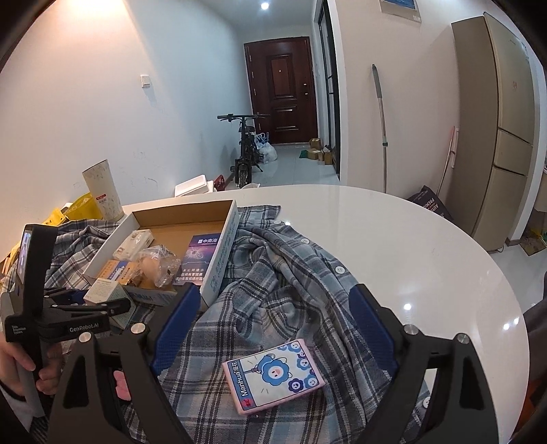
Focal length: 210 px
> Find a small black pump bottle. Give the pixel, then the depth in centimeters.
No small black pump bottle in view, so I can't say.
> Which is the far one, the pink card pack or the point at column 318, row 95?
the point at column 318, row 95
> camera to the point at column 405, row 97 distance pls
99.2 cm
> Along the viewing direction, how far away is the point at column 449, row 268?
22.7 cm
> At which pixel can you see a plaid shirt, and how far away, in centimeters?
column 291, row 273, 23.2 cm
